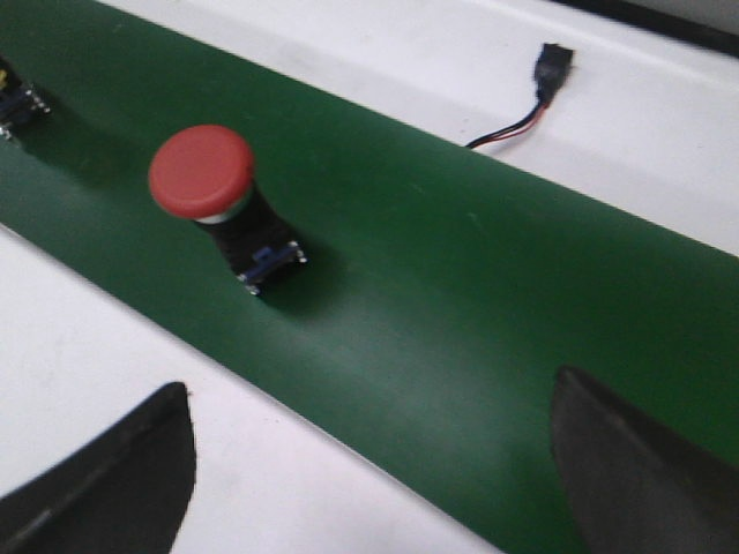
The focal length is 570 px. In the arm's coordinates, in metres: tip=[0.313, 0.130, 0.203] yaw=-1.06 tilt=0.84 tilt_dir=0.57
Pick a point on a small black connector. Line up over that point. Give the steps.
Small black connector: pixel (552, 66)
Spot straight below the gripper: (400, 484)
Gap right in the picture ≈ 0.102 m
Gap up in the picture ≈ 0.243 m
Picture right, in the arm's axes = (cos(yaw), sin(yaw)) = (cos(-1.06), sin(-1.06)) = (0.489, -0.872)
Picture up, in the arm's axes = (-sin(yaw), cos(yaw)) = (0.872, 0.489)
Move = gap right × picture right + gap up × picture up = 0.102 × (0.489, -0.872) + 0.243 × (0.872, 0.489) = (0.262, 0.030) m
Target = tip + move = (0.313, 0.130) + (0.262, 0.030) = (0.575, 0.160) m
Distance to move = √(0.262² + 0.030²) = 0.264 m
Lined up already (within 0.02 m)? 0.264 ≥ 0.02, so no
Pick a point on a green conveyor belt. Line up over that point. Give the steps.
Green conveyor belt: pixel (463, 276)
Spot straight below the gripper: (400, 484)
Gap right in the picture ≈ 0.031 m
Gap up in the picture ≈ 0.084 m
Picture right, in the arm's axes = (cos(yaw), sin(yaw)) = (cos(-1.06), sin(-1.06)) = (0.489, -0.872)
Picture up, in the arm's axes = (-sin(yaw), cos(yaw)) = (0.872, 0.489)
Move = gap right × picture right + gap up × picture up = 0.031 × (0.489, -0.872) + 0.084 × (0.872, 0.489) = (0.088, 0.014) m
Target = tip + move = (0.313, 0.130) + (0.088, 0.014) = (0.401, 0.144) m
Distance to move = √(0.088² + 0.014²) = 0.089 m
Lined up already (within 0.02 m)? 0.089 ≥ 0.02, so no
